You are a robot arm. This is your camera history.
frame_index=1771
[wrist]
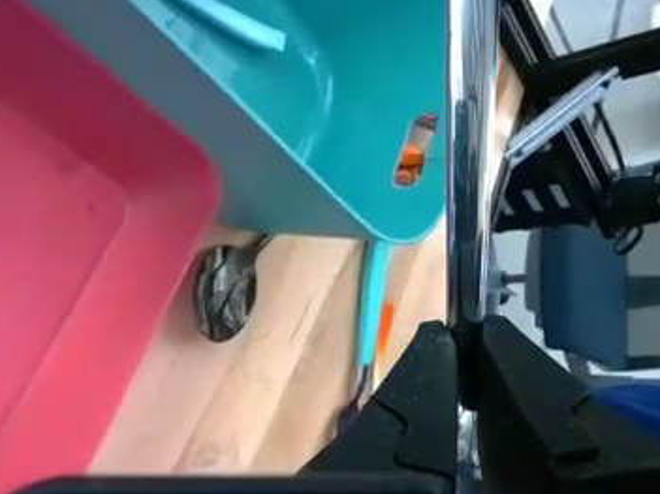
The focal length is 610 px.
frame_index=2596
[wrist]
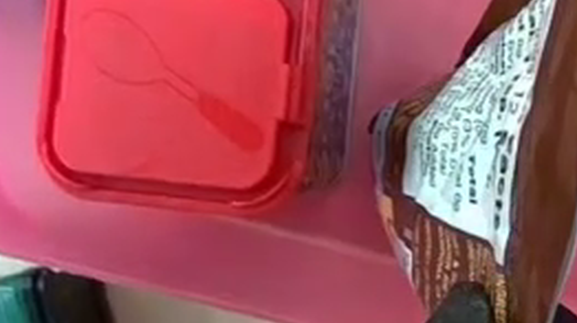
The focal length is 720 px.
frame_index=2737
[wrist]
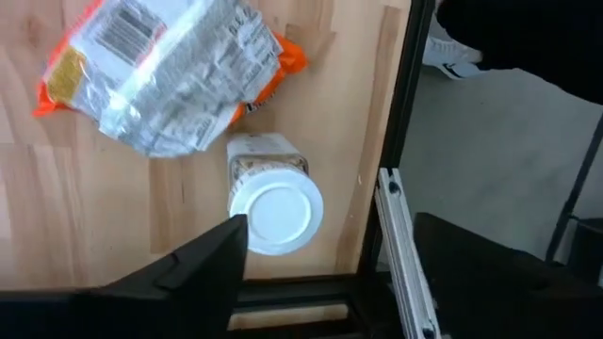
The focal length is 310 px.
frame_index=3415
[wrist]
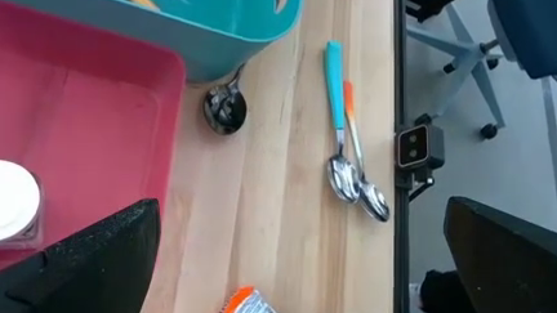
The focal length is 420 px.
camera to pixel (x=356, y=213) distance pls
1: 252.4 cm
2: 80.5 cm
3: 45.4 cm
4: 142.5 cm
3: 45.4 cm
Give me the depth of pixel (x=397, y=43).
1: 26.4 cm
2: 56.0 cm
2: 56.0 cm
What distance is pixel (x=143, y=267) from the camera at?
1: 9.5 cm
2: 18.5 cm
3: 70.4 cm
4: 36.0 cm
1: 9.5 cm
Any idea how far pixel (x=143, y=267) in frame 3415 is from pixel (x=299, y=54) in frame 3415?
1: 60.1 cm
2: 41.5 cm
2: 41.5 cm
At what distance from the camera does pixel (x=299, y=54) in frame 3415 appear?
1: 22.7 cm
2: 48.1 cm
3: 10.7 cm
2: 48.1 cm
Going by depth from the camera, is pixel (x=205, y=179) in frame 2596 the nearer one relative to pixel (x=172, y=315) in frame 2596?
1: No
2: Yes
2: Yes
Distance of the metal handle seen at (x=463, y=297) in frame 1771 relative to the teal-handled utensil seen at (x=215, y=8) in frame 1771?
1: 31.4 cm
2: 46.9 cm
1: 31.4 cm
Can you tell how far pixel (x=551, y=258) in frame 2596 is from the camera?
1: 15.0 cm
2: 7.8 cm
2: 7.8 cm
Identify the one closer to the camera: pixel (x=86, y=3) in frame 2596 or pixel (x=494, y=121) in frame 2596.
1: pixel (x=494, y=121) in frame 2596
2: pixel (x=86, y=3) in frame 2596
1: pixel (x=494, y=121) in frame 2596
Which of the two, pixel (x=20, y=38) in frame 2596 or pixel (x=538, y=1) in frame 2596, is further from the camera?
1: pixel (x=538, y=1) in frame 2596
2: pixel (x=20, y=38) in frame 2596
2: pixel (x=20, y=38) in frame 2596
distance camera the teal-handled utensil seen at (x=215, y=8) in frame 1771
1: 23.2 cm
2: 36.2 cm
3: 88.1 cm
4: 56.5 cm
2: 36.2 cm
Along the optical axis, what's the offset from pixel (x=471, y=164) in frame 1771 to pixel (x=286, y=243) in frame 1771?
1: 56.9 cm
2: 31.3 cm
2: 31.3 cm
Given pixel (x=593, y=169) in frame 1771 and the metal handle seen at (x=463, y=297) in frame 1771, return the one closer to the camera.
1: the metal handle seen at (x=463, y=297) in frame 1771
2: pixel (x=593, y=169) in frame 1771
1: the metal handle seen at (x=463, y=297) in frame 1771
